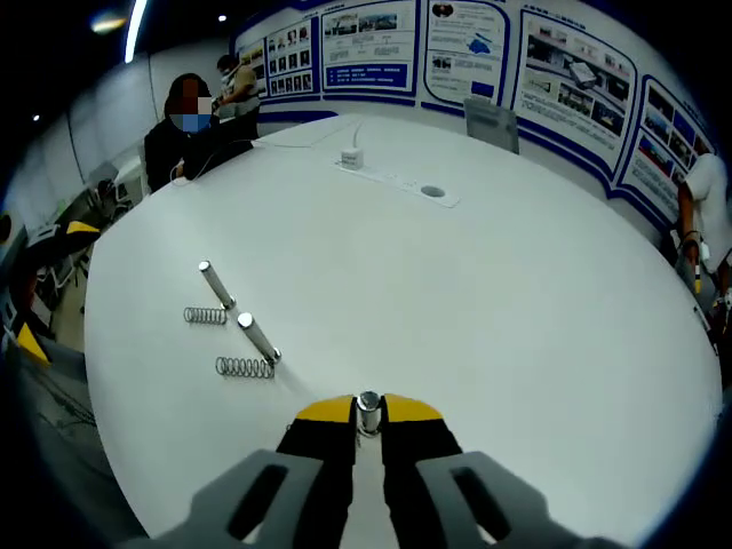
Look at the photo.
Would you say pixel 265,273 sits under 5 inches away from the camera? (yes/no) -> no
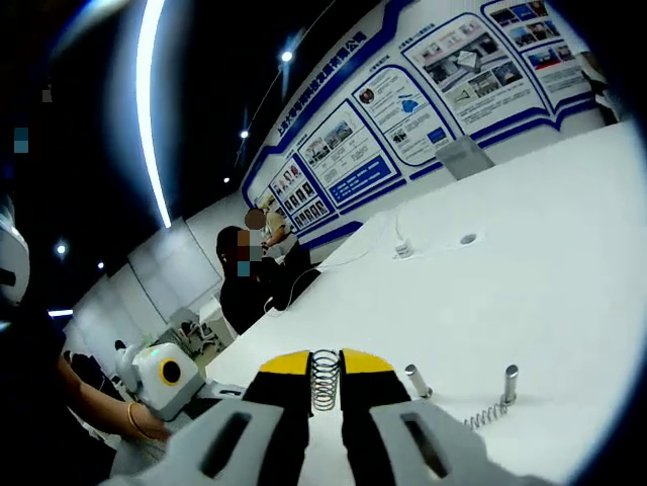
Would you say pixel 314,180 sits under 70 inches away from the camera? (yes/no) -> no
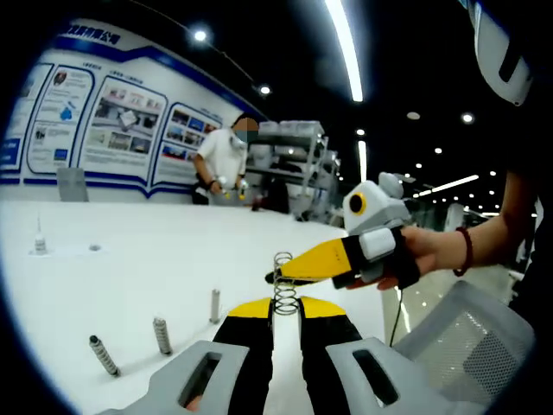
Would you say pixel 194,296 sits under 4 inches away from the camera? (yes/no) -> no
